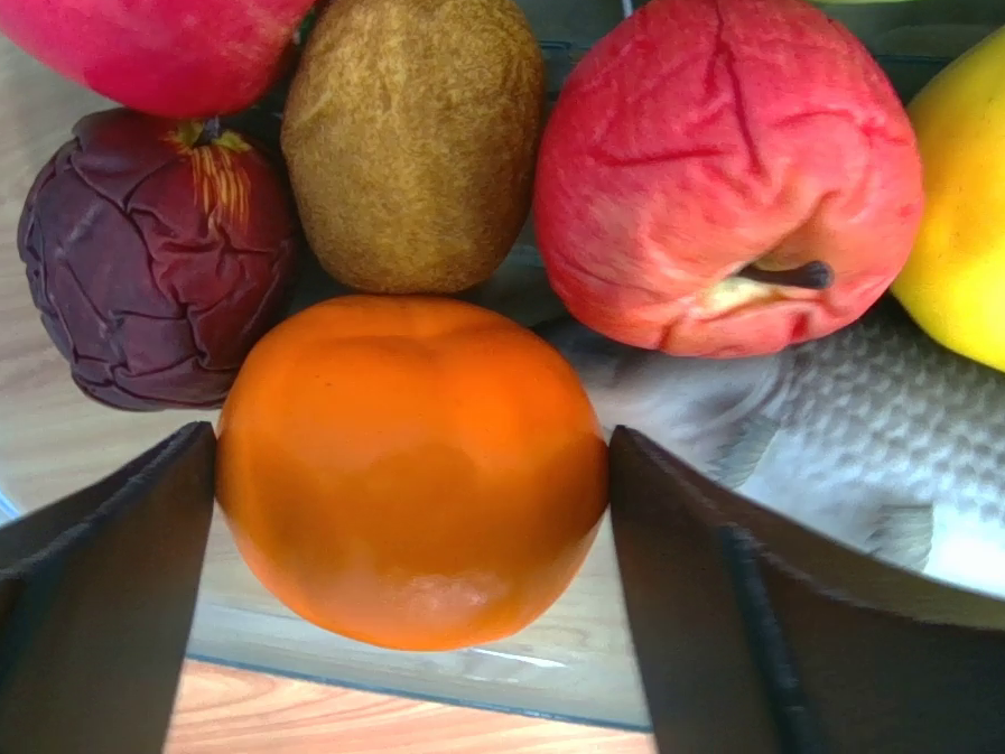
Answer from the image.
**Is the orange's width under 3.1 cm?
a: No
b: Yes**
a: No

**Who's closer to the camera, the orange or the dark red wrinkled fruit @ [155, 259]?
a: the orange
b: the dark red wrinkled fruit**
a: the orange

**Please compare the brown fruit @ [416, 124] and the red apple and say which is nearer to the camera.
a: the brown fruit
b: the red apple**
b: the red apple

